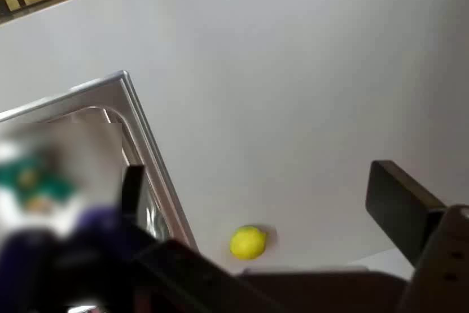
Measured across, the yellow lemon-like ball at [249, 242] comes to 2.3 inches.
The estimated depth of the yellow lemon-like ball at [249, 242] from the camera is 27.1 inches.
